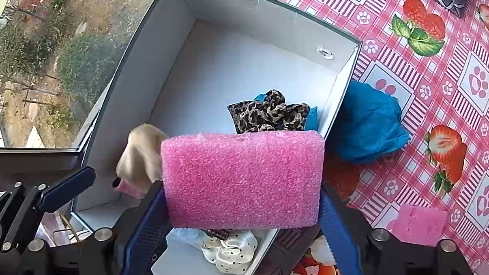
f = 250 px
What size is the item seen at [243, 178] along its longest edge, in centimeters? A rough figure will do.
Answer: about 7 centimetres
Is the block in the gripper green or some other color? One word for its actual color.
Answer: Pink
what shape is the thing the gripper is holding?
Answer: It's a rectangular block with slightly rounded corners.
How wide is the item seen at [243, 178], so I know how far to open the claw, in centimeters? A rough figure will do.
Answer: about 4 centimetres
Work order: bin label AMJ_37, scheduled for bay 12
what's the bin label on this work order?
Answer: AMJ_37
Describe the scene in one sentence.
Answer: A gripper holds a pink spongy block over an open box with some fabric items in it, on a tablecloth patterned with strawberries and paw prints.
